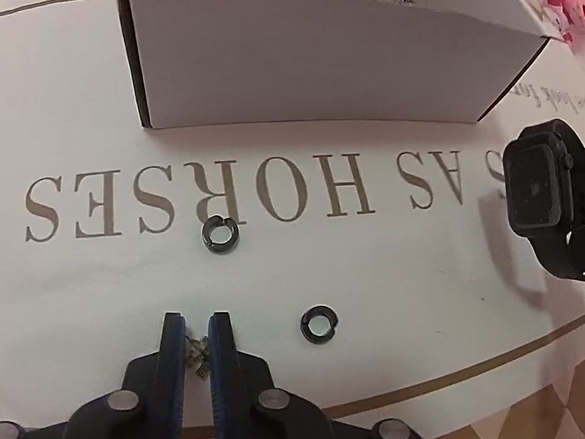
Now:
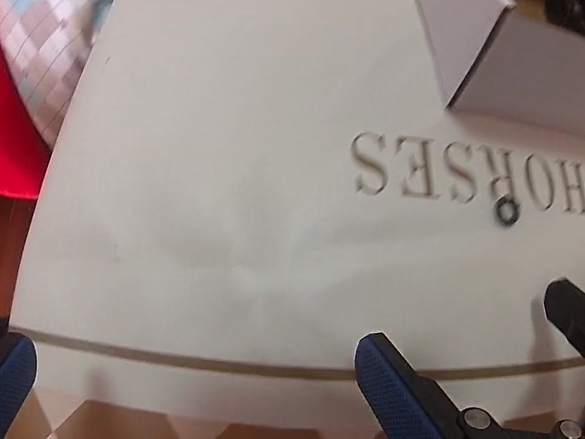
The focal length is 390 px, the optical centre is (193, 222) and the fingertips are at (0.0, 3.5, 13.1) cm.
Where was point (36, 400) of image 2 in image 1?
out of view
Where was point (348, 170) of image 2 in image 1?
[21, 222]
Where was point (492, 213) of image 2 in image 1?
[199, 239]
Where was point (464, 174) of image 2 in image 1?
[158, 201]
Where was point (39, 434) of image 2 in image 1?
out of view
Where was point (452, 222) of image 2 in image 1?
[139, 259]
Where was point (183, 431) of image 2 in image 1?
out of view
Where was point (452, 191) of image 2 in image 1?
[141, 223]
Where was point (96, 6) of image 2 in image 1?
out of view
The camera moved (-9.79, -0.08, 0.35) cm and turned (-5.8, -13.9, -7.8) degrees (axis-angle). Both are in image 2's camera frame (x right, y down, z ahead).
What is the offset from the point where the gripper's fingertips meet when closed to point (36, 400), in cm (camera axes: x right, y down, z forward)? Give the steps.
Match in image 1: out of view, so can't triangulate
Depth by eye ≈ 15.3 cm
Right of the camera ≈ -7.1 cm
Down from the camera ≈ 8.1 cm
Offset = (right, down, depth) - fingertips = (-7.1, 8.1, 15.3) - (0.0, 3.5, 13.1) = (-7.1, 4.6, 2.2) cm
Is that point where the fingertips would close? no
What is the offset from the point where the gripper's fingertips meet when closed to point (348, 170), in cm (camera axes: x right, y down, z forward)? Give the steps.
Match in image 1: (21, 222)
Lens distortion: too large to triangulate
Depth by eye ≈ 15.6 cm
Right of the camera ≈ 6.6 cm
Down from the camera ≈ -2.2 cm
Offset = (right, down, depth) - fingertips = (6.6, -2.2, 15.6) - (0.0, 3.5, 13.1) = (6.6, -5.7, 2.5) cm
Is that point where the fingertips would close? no
